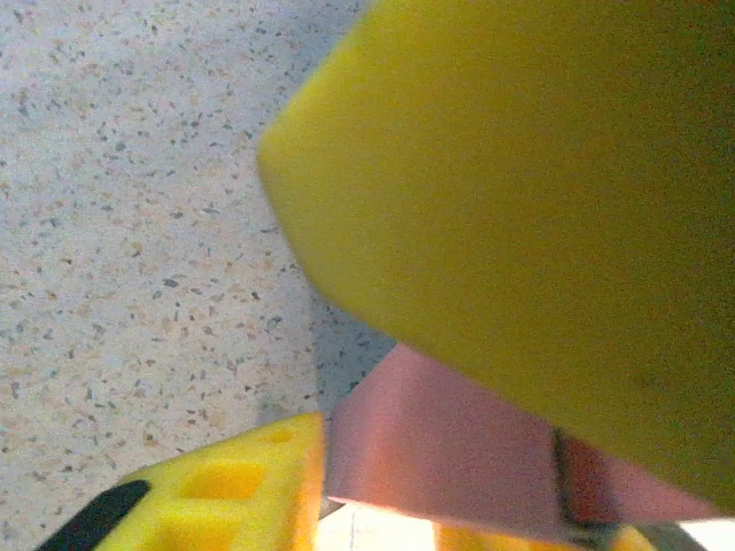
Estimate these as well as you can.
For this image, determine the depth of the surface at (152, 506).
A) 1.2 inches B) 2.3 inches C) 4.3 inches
B)
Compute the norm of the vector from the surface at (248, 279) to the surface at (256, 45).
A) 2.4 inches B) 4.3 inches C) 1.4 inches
B)
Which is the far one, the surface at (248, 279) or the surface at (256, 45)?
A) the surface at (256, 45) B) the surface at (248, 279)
A)
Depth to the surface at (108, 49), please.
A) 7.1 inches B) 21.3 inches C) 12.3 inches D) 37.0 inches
A)
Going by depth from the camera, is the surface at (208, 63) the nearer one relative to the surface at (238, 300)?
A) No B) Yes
A)
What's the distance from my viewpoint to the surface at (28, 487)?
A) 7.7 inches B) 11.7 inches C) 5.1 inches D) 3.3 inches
C)
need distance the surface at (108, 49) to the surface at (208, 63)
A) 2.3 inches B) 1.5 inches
B)
